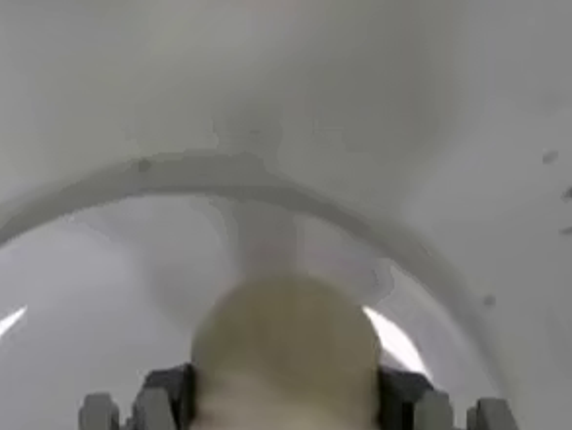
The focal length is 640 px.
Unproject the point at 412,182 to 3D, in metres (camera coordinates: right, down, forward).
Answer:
(0.065, -0.016, 0.335)

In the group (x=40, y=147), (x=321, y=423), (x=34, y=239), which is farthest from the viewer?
(x=40, y=147)

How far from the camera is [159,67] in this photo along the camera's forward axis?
1.061 ft

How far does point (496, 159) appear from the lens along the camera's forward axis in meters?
0.342

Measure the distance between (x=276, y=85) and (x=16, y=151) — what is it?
13.4 cm

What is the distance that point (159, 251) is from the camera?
0.967ft

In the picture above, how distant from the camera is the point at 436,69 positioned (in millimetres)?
343

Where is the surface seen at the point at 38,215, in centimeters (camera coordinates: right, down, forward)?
(-12.2, 0.0, 30.7)

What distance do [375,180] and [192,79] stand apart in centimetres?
10.7

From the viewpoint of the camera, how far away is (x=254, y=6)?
0.334 metres

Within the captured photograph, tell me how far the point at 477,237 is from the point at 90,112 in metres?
0.207

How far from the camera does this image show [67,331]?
0.291 m

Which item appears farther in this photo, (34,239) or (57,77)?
(57,77)

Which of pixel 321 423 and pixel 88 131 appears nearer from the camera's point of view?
pixel 321 423

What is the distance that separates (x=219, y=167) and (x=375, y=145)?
0.267ft

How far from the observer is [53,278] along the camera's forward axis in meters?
0.286

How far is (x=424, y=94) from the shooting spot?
1.117 ft

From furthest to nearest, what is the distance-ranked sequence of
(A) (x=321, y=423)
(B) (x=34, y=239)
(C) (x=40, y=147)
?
(C) (x=40, y=147), (B) (x=34, y=239), (A) (x=321, y=423)

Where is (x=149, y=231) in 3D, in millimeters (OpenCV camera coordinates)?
(-63, 8, 292)

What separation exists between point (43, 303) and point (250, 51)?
161 mm

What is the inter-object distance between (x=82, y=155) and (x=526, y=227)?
231 millimetres

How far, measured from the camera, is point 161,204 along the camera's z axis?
0.950ft

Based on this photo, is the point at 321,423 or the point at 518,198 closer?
the point at 321,423
